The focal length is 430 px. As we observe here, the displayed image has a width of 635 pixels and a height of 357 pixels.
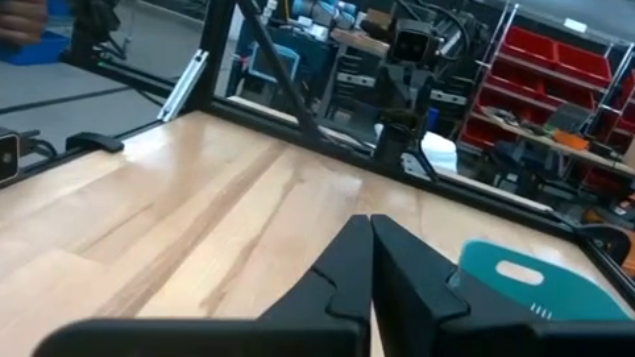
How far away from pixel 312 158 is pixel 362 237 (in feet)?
2.087

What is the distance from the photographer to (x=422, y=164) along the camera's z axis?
30.33 inches

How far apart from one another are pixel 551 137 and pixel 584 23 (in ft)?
6.361

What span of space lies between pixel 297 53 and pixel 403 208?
2.301 metres

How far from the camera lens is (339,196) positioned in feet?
2.028

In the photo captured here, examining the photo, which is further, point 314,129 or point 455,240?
point 314,129

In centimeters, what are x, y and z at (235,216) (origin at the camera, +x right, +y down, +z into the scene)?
(-9.0, 4.2, 47.8)

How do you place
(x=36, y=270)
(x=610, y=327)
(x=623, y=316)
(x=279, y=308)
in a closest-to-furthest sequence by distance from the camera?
1. (x=610, y=327)
2. (x=279, y=308)
3. (x=36, y=270)
4. (x=623, y=316)

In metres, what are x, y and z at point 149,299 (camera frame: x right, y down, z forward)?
(-0.126, 0.091, 0.330)

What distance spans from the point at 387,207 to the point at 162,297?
378 mm

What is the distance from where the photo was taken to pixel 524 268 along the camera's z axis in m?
0.437

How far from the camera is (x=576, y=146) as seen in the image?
3097 mm

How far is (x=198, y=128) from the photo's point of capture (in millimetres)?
694

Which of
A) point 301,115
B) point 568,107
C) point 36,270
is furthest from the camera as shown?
point 568,107

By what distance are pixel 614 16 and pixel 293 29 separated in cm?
351.8

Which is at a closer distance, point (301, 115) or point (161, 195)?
point (161, 195)

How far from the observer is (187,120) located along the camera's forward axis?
712 millimetres

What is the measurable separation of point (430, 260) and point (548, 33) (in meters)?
4.842

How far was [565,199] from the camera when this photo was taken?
3.091 m

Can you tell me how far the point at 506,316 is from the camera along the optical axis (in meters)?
0.059

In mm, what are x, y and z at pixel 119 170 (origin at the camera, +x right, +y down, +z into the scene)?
(-223, -9, 488)

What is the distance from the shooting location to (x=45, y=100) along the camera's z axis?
2816mm

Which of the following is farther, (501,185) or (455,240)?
(501,185)
